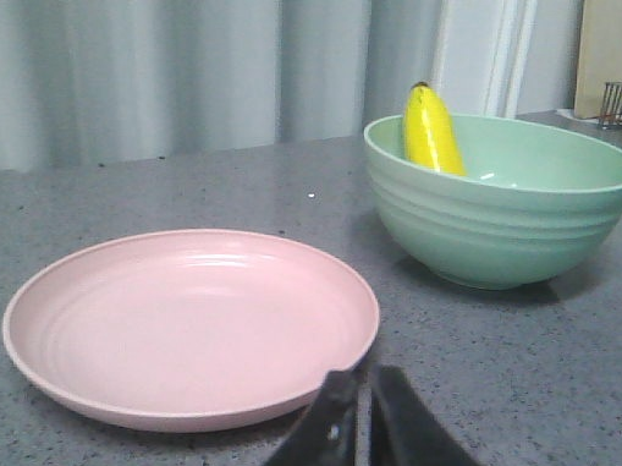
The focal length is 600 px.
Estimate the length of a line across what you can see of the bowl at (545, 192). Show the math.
Real size ≈ 16.0 cm
Edges: (373, 190), (620, 216)
Size in the image = √((620 - 373)² + (216 - 190)²) = 248 px
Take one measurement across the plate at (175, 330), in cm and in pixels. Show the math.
Real size ≈ 18.7 cm
Edges: (3, 330), (376, 330)
Size in the image = 376 - 3 = 373 px
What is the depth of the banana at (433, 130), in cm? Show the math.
Real size ≈ 3.9 cm
Edges: (403, 139), (452, 125)
Size in the image = √((452 - 403)² + (139 - 125)²) = 51 px
Depth = focal length × real size / size in the image = 600 × 3.9 / 51 = 45.9 cm
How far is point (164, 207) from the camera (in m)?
0.530
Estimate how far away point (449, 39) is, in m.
0.856
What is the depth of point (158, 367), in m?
0.322
